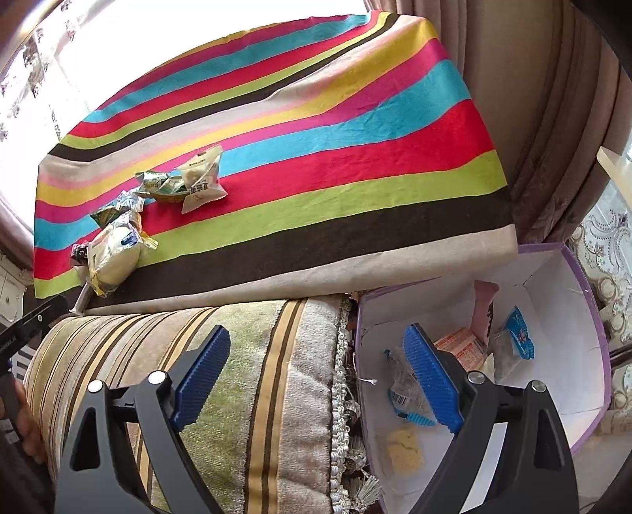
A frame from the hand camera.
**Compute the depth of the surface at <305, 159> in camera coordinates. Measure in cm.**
About 27.2 cm.

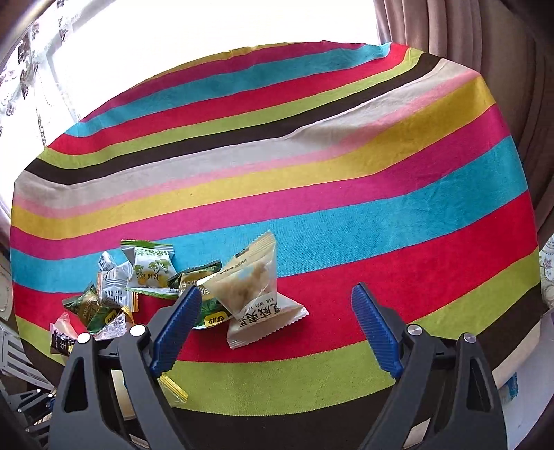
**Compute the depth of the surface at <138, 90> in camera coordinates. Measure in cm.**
About 35.8 cm.

